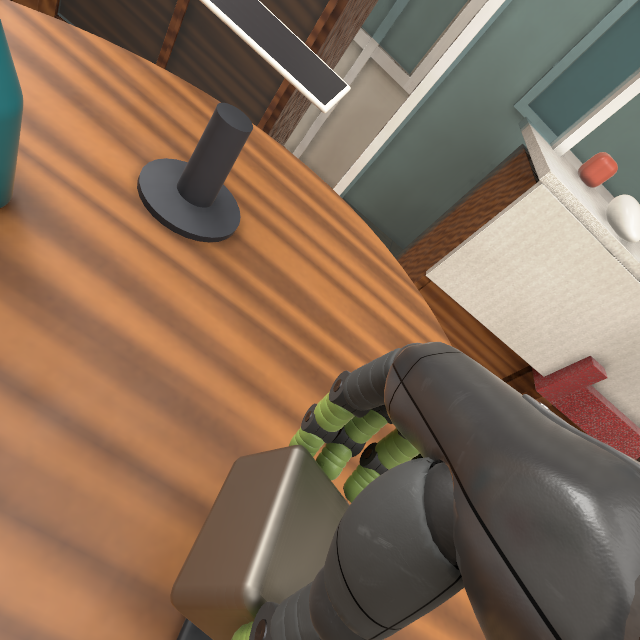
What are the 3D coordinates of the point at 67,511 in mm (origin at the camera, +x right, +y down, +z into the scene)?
(-148, 112, 236)

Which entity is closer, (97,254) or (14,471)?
(14,471)

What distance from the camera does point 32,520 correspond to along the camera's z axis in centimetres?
22.5

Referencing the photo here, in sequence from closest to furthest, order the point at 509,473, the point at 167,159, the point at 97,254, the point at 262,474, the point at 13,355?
1. the point at 509,473
2. the point at 262,474
3. the point at 13,355
4. the point at 97,254
5. the point at 167,159

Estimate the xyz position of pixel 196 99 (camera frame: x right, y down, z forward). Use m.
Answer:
(-0.169, -0.301, 0.550)

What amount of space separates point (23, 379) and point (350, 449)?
0.21 m

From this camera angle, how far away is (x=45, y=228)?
12.65 inches

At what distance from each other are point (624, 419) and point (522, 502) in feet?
6.12

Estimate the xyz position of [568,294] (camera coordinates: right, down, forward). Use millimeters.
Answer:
(808, -83, 1310)

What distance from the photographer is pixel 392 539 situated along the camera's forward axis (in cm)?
9.0

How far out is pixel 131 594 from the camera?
23.3 cm

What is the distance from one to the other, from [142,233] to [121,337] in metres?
0.12

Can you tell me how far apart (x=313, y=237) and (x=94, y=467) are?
0.38 metres

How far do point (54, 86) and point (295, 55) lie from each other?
25.8 centimetres

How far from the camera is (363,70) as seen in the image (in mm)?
1837

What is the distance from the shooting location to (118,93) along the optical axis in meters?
0.46

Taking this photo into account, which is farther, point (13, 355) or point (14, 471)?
point (13, 355)

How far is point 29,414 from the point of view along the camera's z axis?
0.820 feet

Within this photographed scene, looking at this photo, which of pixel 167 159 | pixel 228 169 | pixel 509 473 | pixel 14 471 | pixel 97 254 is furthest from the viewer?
pixel 167 159

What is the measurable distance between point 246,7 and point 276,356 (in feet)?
0.98

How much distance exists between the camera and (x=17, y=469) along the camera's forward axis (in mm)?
233

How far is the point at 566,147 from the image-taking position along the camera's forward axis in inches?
57.16
